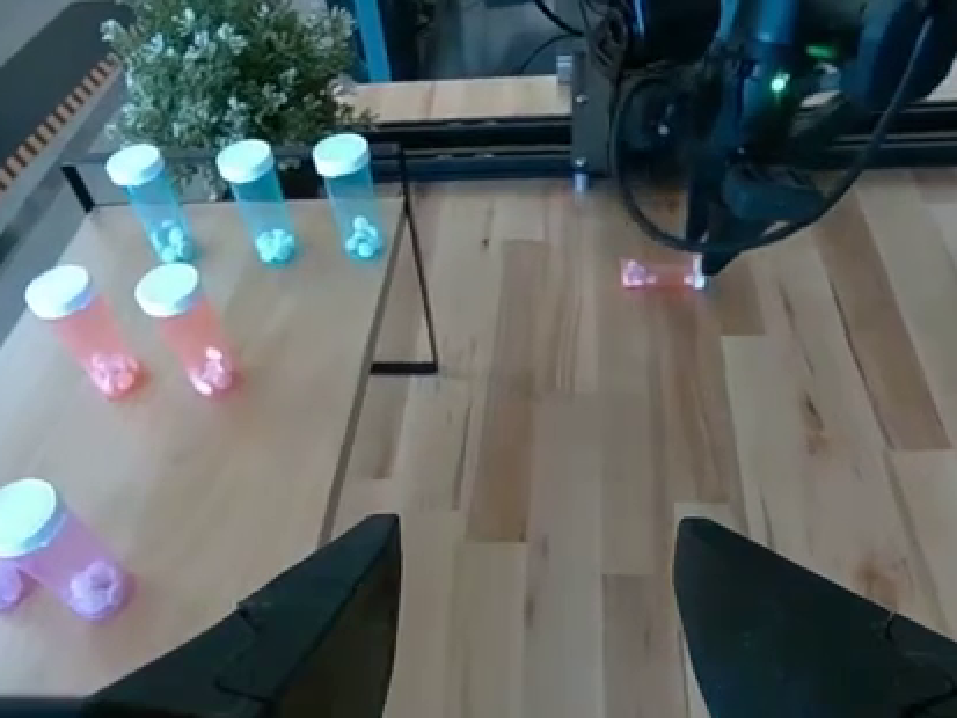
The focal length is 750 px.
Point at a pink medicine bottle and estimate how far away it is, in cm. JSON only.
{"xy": [66, 302], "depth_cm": 31.5}
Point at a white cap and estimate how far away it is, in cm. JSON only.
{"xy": [19, 522], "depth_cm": 24.1}
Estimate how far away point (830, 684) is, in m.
0.069
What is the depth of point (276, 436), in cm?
33.2
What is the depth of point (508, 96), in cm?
76.7
